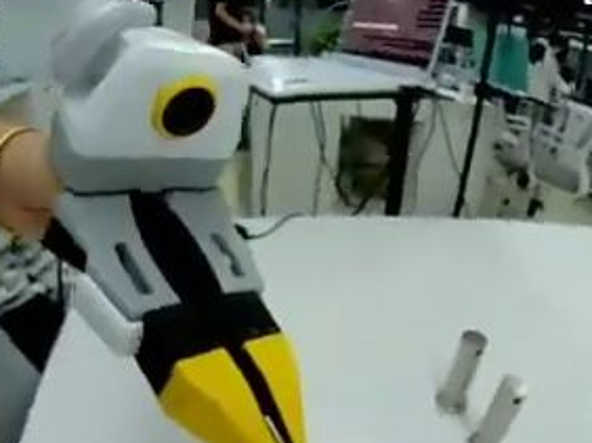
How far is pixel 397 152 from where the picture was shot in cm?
88.9

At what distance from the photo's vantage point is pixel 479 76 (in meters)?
1.719

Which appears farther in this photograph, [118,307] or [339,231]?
[339,231]

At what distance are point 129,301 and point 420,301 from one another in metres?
0.342

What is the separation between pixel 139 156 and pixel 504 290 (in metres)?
0.421

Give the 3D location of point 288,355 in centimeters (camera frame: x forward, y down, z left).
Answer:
(16.0, 5.0, 0.3)

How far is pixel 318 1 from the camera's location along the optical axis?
16.461 feet

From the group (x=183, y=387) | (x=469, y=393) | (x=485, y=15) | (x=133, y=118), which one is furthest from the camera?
(x=485, y=15)

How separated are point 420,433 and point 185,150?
0.780ft

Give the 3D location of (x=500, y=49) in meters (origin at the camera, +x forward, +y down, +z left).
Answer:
(1.651, -0.768, -0.841)

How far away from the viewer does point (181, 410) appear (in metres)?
0.132

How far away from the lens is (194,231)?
18.4cm

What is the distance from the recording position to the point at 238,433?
0.128 metres

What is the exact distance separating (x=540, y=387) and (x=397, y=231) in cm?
29.0

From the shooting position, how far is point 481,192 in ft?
7.955

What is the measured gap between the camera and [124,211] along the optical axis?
16.9 cm

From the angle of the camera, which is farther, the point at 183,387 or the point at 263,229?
the point at 263,229

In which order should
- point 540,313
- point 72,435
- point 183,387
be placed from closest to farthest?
point 183,387 → point 72,435 → point 540,313

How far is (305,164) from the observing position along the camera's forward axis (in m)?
2.124

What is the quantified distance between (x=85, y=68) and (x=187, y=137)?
51 mm

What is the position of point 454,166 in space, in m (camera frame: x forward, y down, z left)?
(2.101, -0.292, -0.773)

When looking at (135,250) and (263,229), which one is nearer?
(135,250)

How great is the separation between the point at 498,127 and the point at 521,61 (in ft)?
2.275
